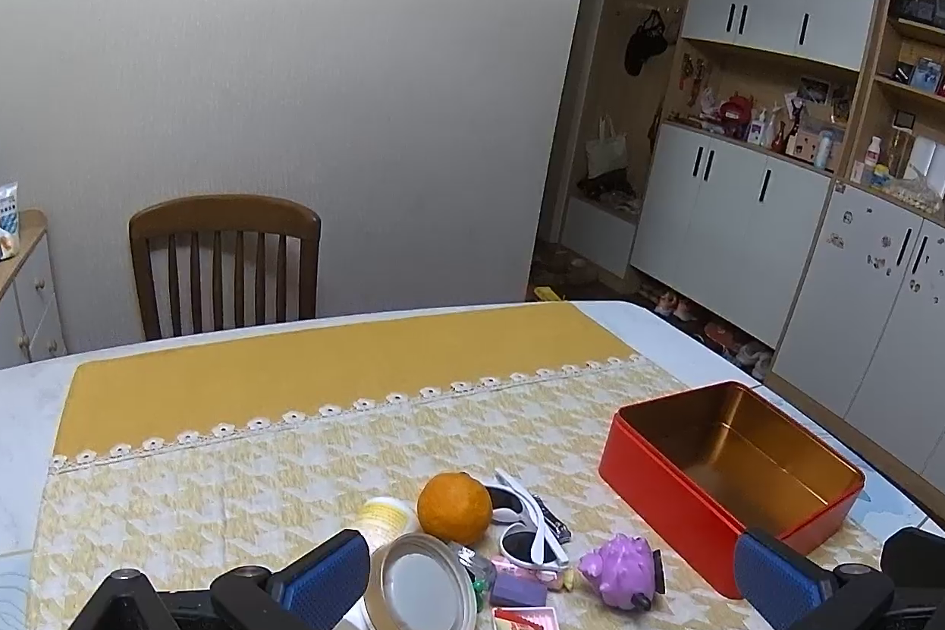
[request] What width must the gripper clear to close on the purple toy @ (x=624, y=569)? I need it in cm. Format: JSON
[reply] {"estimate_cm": 4.8}
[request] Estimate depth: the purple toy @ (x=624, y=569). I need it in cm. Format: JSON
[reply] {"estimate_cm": 35.8}
